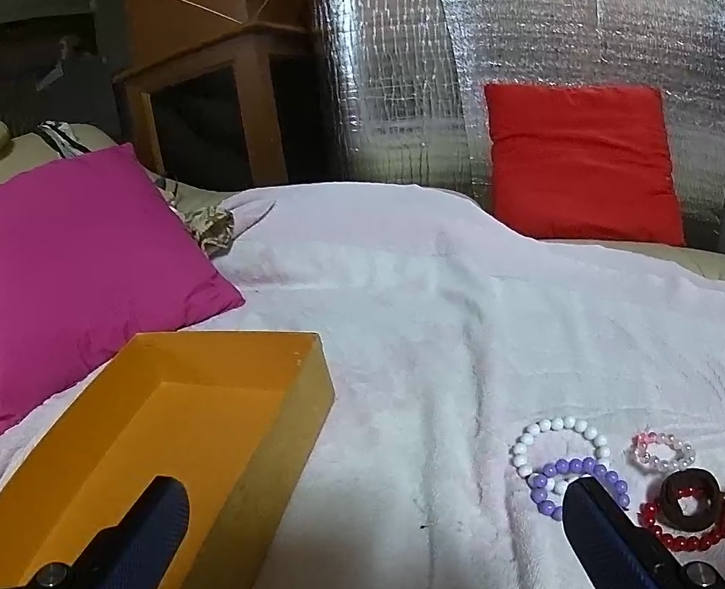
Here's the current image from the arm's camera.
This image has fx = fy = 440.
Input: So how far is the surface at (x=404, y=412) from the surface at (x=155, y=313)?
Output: 34.8 centimetres
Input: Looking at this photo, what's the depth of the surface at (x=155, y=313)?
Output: 51.2 centimetres
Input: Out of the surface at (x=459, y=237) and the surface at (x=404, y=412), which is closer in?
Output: the surface at (x=404, y=412)
